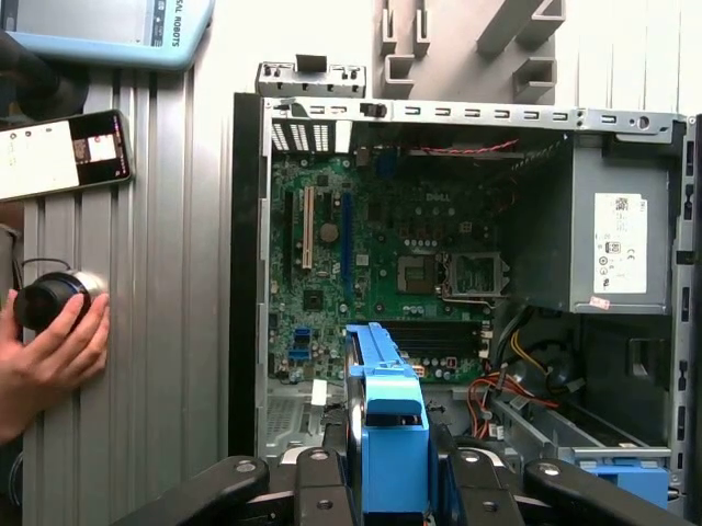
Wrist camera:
Between the disk at x=391, y=422 and the spot at x=206, y=426, the more distant from the lens is the spot at x=206, y=426.
The real-world distance between the black knob at x=51, y=298 and the disk at x=391, y=422 is approximately 423 mm.
The spot at x=105, y=216 is at a depth of 473 mm.
The estimated depth of the black knob at x=51, y=298 from the camera is 427 mm.
The photo places the phone at x=61, y=153 at a depth of 461 mm.
Of the spot at x=489, y=157 and the motherboard at x=395, y=264, the one sitting further away is the motherboard at x=395, y=264.
The z-distance from the camera to the spot at x=636, y=34 is 498 mm.
The motherboard at x=395, y=264 lies at a distance from the phone at x=61, y=153 of about 377 mm.
